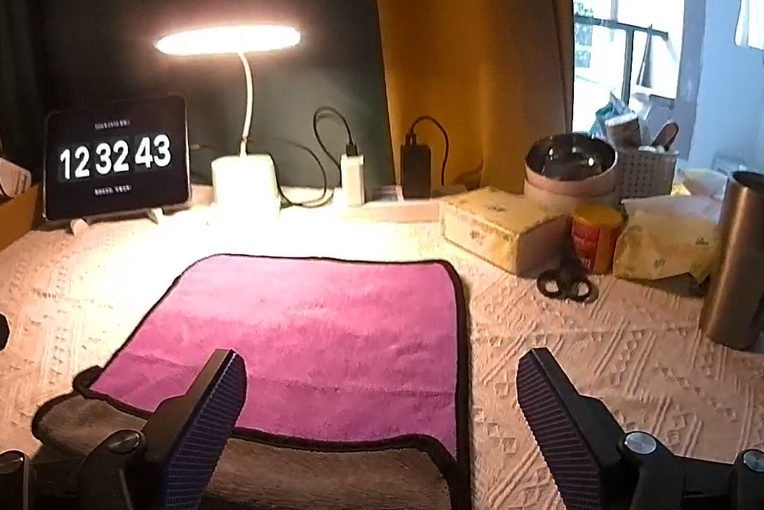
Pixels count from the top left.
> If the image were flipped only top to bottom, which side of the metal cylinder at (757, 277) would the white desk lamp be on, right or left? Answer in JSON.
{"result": "left"}
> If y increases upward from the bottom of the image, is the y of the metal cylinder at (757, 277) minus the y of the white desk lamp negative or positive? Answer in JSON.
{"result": "negative"}
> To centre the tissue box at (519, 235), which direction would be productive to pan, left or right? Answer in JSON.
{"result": "right"}
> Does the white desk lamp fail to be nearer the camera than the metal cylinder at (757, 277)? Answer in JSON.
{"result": "yes"}
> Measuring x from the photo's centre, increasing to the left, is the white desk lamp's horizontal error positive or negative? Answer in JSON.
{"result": "positive"}
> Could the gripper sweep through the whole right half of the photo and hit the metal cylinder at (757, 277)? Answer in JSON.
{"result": "yes"}
